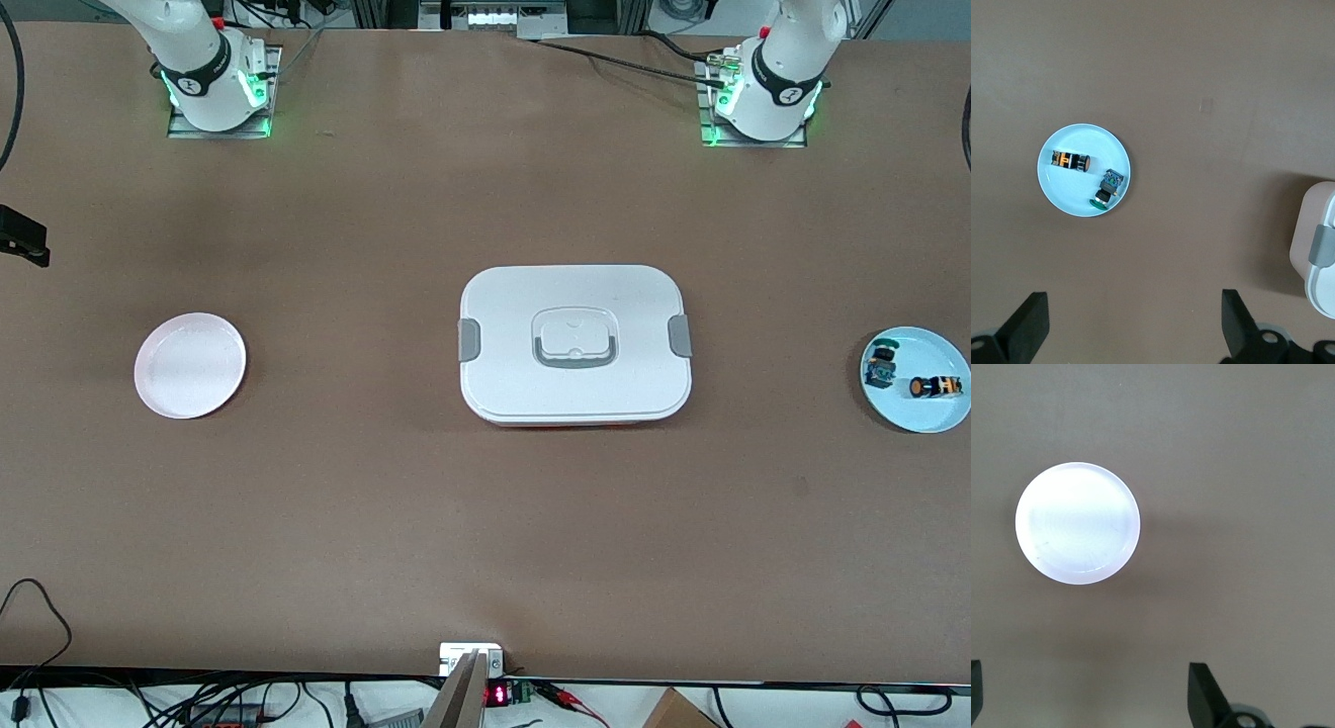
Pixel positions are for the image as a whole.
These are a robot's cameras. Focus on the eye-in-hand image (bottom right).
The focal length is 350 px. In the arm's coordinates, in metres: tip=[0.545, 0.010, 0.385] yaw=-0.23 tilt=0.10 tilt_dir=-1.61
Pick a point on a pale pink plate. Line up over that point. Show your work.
Pale pink plate: at (1078, 521)
Going straight down, the gripper lands at: (1097, 529)
Error right in the image ≈ -0.029 m
Error up in the image ≈ 0.013 m
Image right, in the arm's axes = (cos(yaw), sin(yaw)) = (cos(-0.23), sin(-0.23)) = (0.974, -0.228)
Image up, in the arm's axes = (-sin(yaw), cos(yaw)) = (0.228, 0.974)
Move = error right · image right + error up · image up = -0.029 · (0.974, -0.228) + 0.013 · (0.228, 0.974) = (-0.025, 0.019) m
Target = tip + move = (0.545, 0.010) + (-0.025, 0.019) = (0.520, 0.029) m
Length of the move = √((-0.025)² + 0.019²) = 0.031 m
Lined up before moving (within 0.02 m)? 0.031 ≥ 0.02, so no
